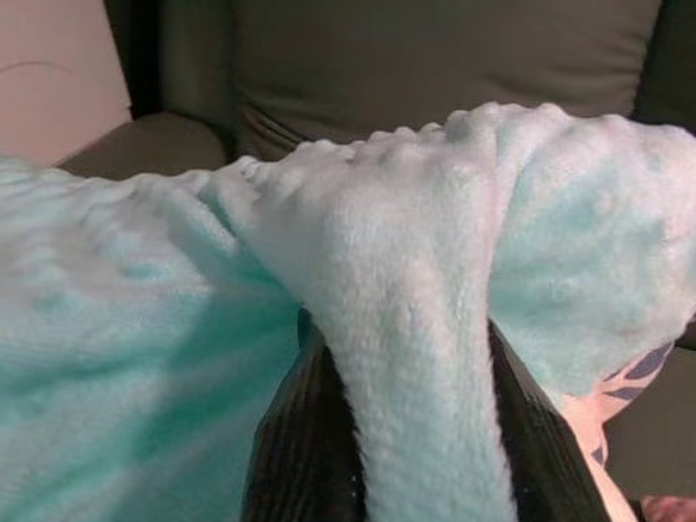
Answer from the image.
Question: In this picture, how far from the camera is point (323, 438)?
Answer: Approximately 6.2 cm

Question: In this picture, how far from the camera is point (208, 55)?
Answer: Approximately 83.9 cm

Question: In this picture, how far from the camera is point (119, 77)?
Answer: Approximately 85.4 cm

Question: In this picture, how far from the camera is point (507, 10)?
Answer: Approximately 59.1 cm

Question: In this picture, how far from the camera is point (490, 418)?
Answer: Approximately 6.4 cm

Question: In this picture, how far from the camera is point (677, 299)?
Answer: Approximately 12.0 cm

